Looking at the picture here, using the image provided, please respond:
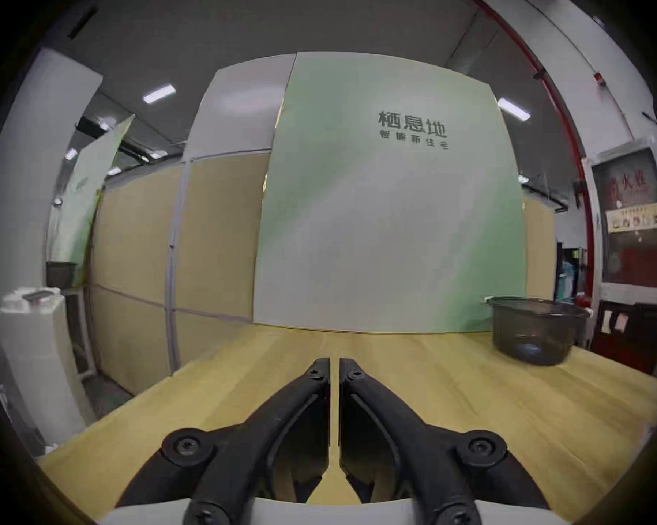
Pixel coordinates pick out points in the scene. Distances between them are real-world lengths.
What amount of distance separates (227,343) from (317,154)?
2.288 ft

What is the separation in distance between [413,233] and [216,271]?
735 mm

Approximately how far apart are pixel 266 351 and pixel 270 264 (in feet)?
1.017

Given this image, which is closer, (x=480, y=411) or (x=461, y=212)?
(x=480, y=411)

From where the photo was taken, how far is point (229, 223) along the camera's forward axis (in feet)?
2.365

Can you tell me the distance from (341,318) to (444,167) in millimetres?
704

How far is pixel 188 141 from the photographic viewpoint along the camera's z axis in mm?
768

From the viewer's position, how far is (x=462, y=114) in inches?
27.33

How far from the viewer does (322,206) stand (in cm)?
70.2

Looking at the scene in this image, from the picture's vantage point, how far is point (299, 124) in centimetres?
72.3

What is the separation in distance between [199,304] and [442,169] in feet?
3.603

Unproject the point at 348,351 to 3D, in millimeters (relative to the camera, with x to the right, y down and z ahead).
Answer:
(52, 240, 529)

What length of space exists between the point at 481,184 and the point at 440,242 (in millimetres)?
349

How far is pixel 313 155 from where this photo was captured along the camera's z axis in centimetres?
71.3

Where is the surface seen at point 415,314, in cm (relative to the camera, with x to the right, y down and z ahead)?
(30.2, 18.3, 67.3)

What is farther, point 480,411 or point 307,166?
point 307,166

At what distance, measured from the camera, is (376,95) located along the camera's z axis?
718mm

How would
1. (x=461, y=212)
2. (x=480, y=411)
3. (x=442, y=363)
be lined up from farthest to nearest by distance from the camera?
(x=461, y=212) → (x=442, y=363) → (x=480, y=411)

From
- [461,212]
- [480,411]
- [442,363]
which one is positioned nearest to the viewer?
[480,411]

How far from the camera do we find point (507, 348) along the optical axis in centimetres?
41.3

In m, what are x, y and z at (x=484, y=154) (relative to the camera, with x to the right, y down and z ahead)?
(0.695, -0.493, 0.681)

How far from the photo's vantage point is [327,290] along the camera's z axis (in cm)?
68.9

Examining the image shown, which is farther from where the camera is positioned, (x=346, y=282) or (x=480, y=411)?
(x=346, y=282)
